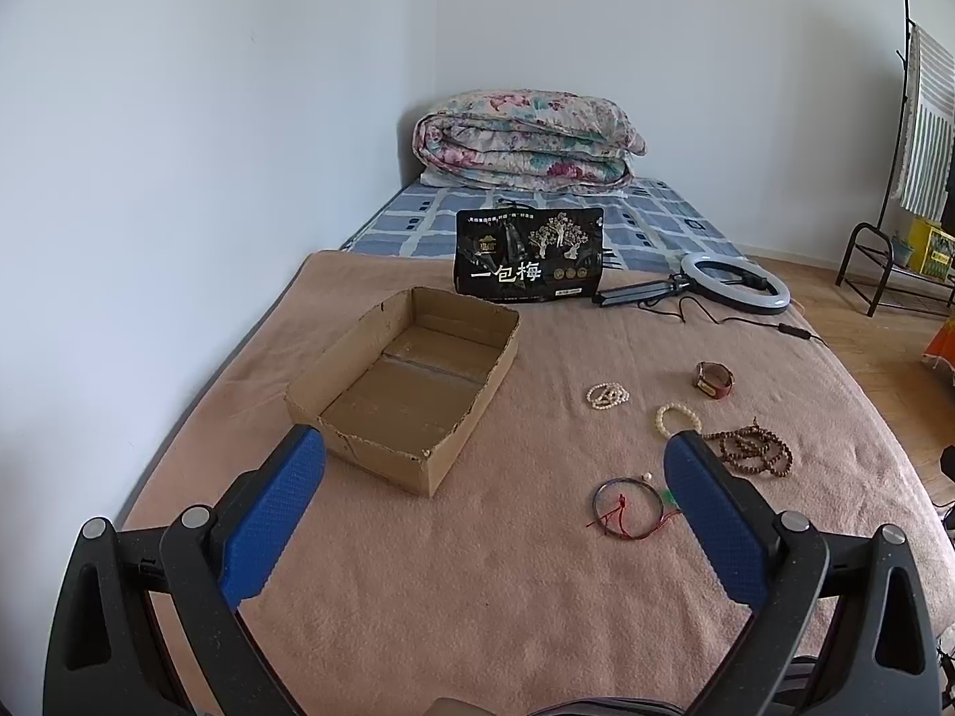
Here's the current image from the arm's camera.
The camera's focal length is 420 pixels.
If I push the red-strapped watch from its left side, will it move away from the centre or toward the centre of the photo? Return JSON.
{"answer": "away from the centre"}
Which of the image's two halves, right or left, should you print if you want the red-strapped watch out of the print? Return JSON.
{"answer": "left"}
